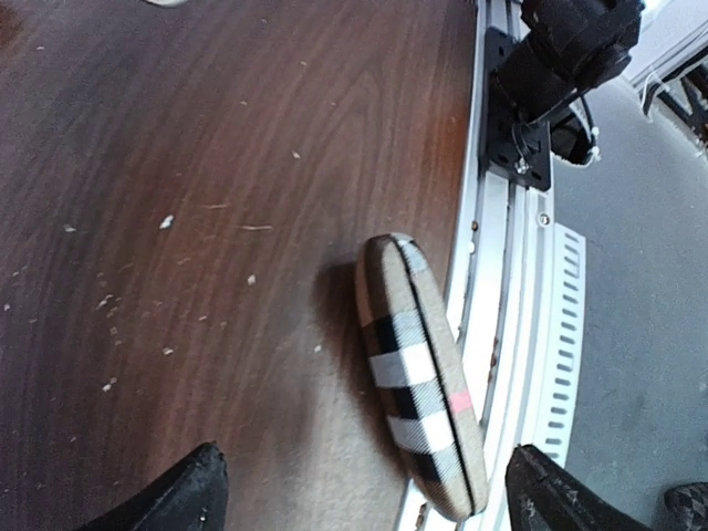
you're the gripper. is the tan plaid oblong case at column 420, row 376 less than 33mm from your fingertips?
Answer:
No.
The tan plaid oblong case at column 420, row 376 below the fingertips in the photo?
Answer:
No.
